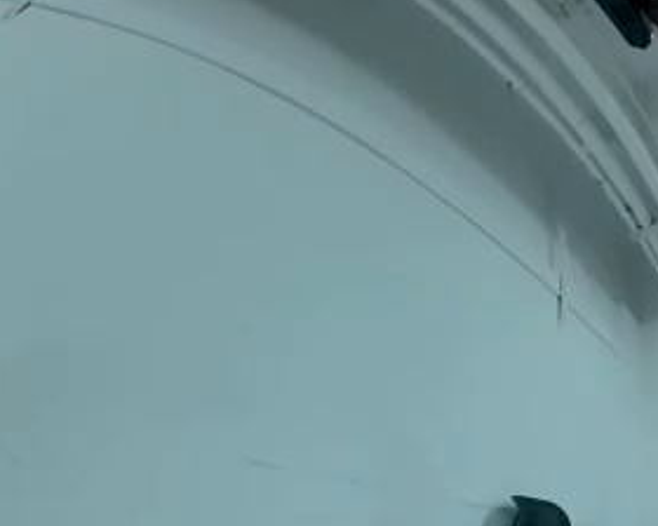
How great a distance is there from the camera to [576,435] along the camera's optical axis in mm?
1370

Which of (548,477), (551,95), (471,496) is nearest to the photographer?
(471,496)

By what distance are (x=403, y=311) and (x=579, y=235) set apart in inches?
70.29

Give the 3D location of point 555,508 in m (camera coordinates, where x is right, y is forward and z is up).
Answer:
(0.868, 0.944, -0.868)

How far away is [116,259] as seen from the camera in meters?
0.802

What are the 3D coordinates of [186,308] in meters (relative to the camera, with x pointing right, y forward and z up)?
(-0.336, 0.825, -0.094)

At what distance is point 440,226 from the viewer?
137.7 cm

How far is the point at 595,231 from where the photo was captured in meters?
2.356

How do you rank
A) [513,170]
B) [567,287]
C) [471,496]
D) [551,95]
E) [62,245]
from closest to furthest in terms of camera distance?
[62,245]
[471,496]
[551,95]
[567,287]
[513,170]

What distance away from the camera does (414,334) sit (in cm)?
110.3

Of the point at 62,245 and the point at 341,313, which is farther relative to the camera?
the point at 341,313

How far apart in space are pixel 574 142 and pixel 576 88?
27.2cm

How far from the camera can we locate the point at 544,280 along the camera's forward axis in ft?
5.422

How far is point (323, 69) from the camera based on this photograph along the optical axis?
1.430 meters

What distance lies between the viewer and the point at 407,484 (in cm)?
86.5

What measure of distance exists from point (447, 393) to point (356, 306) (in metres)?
0.431

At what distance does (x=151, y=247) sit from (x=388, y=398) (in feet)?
2.453

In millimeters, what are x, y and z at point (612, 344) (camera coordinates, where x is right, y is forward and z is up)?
(1872, 1905, -405)

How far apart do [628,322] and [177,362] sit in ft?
9.906

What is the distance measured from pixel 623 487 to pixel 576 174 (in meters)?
2.320

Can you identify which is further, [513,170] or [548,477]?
[513,170]

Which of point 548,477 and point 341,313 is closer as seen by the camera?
point 341,313

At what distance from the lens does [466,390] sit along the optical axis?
1.115 m
